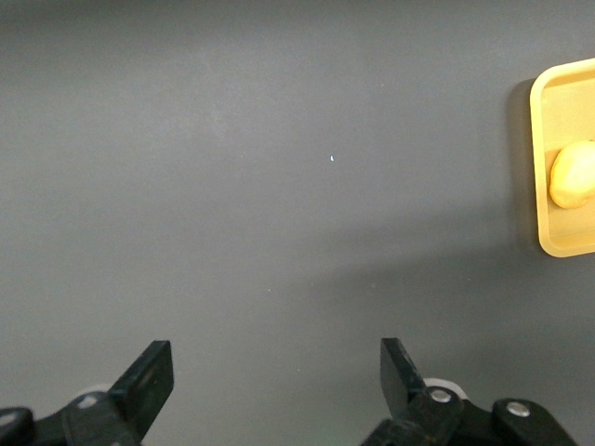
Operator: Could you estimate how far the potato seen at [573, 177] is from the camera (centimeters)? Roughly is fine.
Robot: Looks like 48 centimeters.
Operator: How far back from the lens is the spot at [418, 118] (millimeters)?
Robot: Around 509 millimeters.
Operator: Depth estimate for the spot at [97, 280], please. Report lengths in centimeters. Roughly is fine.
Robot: About 56 centimeters from the camera.
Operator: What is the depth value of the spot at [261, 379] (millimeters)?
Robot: 592 millimeters or so.
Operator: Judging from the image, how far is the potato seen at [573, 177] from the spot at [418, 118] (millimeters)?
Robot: approx 218 millimeters
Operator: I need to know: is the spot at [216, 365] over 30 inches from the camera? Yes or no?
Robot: no
